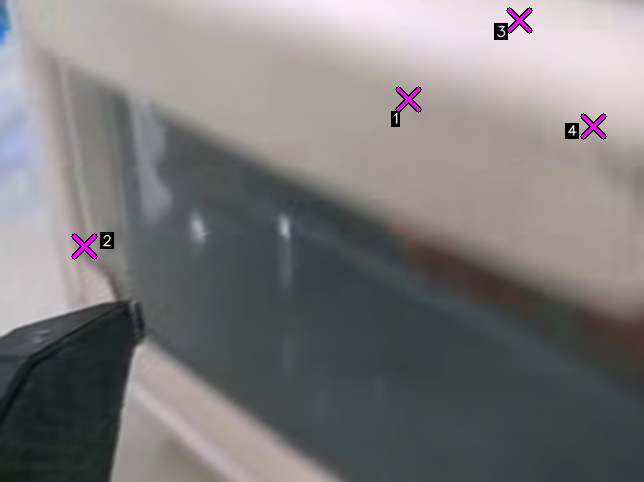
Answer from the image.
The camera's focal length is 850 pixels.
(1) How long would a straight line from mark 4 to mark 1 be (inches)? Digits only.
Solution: 0.9
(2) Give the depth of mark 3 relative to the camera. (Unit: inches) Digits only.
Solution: 3.4
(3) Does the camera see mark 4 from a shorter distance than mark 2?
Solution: Yes.
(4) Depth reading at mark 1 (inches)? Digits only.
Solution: 3.8
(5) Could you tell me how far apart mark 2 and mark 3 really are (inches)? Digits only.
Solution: 7.2
